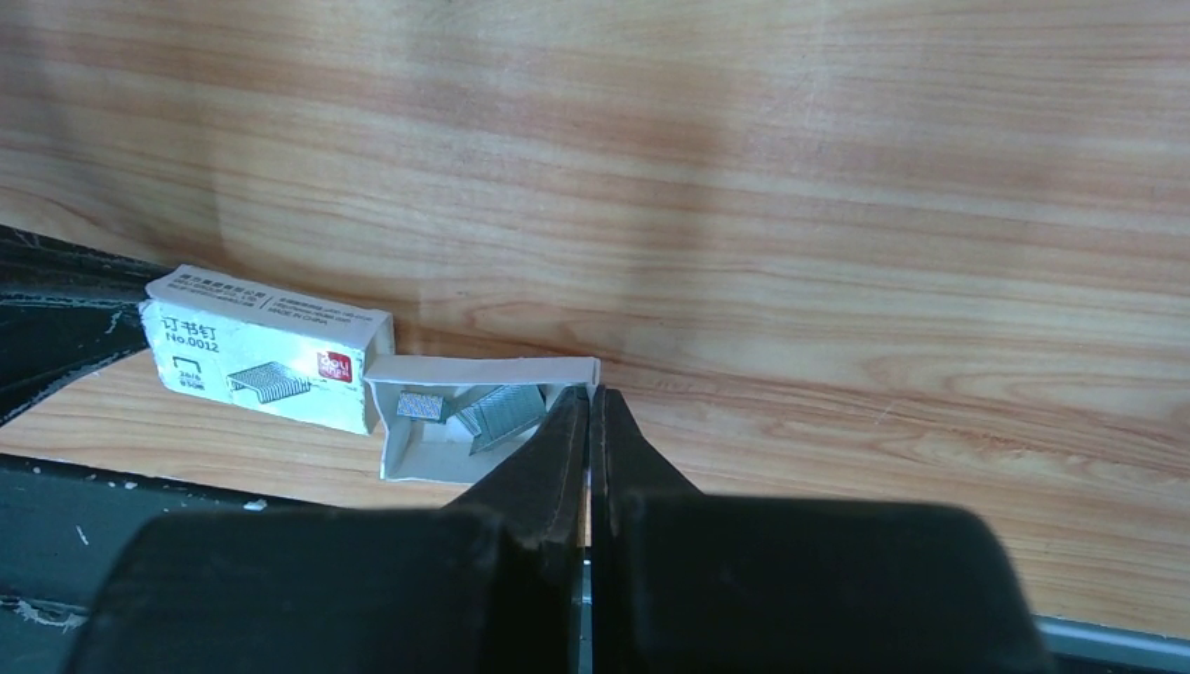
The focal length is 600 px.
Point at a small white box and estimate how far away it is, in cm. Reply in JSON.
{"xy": [265, 350], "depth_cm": 14.3}
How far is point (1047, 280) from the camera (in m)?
0.14
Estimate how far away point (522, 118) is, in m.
0.13
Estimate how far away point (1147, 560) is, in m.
0.17
